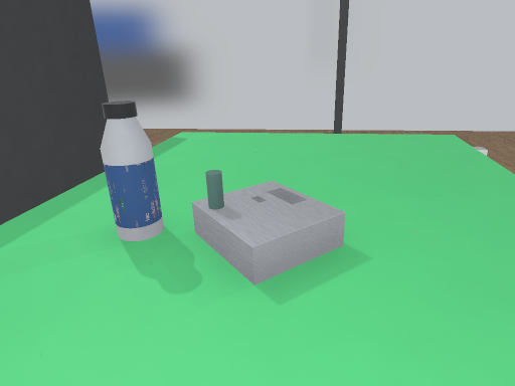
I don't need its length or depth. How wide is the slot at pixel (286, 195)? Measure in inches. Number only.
0.8
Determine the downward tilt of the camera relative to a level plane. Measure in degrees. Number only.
22
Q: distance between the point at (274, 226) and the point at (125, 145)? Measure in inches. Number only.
6.2
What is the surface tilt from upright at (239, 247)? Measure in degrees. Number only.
0
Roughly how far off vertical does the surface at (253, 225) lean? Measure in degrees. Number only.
90
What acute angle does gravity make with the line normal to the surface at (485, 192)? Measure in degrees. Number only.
0
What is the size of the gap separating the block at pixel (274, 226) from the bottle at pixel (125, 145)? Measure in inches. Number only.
1.4
